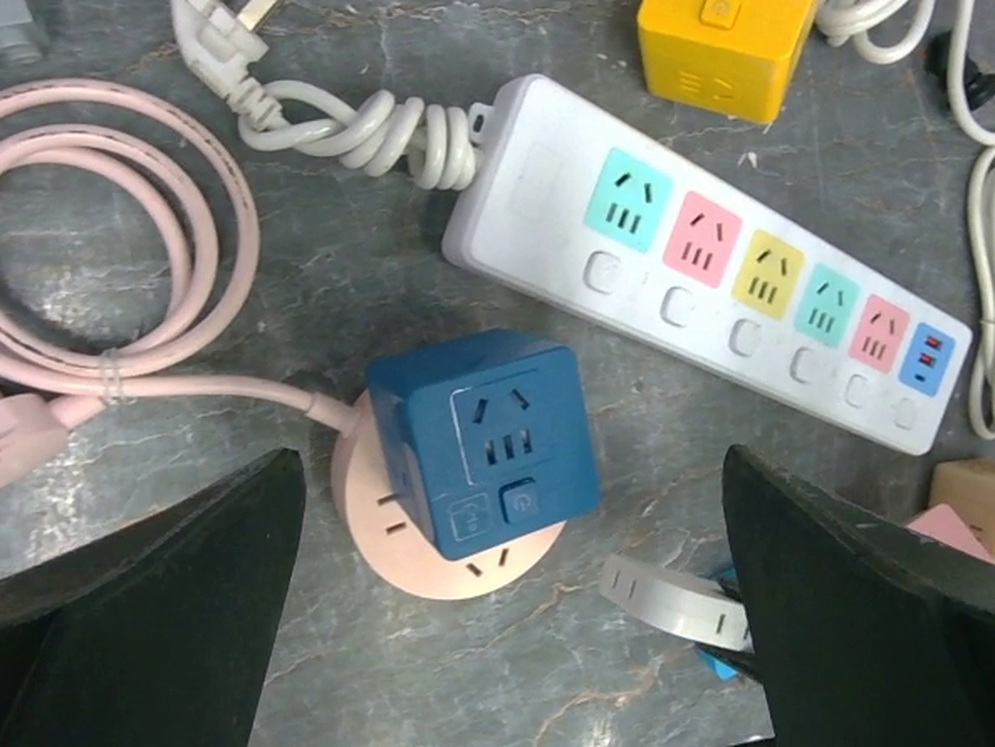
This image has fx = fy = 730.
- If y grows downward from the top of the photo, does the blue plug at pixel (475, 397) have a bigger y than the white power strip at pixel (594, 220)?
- Yes
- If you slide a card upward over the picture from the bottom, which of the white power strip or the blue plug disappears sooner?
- The blue plug
